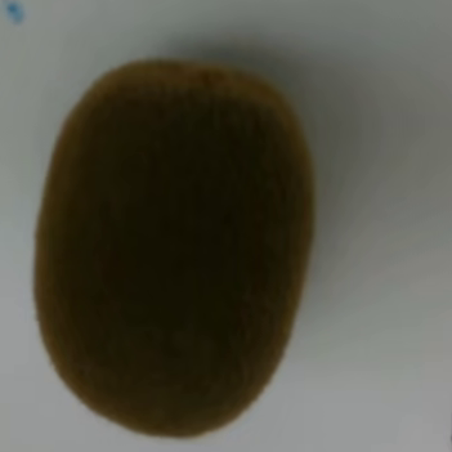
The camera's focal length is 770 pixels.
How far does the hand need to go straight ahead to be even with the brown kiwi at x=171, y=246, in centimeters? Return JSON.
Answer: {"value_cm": 2.5}
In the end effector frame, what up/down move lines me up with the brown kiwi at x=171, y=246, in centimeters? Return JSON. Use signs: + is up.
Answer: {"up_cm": 1.1}
